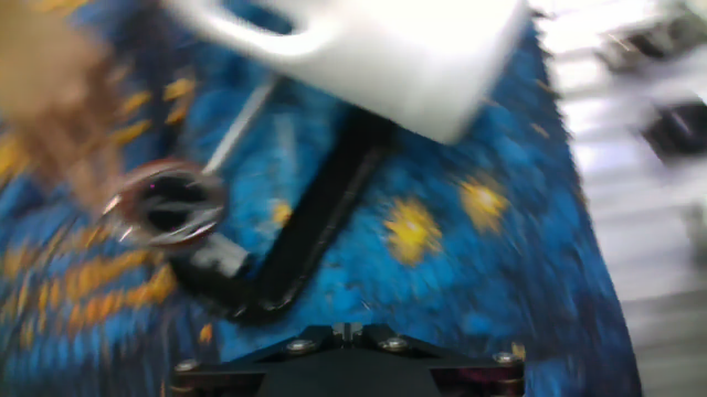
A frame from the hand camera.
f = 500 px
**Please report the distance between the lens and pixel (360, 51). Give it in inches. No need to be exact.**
14 inches

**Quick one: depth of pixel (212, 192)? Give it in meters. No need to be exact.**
0.23 meters

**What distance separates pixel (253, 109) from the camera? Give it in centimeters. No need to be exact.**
46 centimeters

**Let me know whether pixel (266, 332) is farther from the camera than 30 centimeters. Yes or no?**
yes

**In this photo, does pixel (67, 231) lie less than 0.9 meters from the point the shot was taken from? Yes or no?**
yes

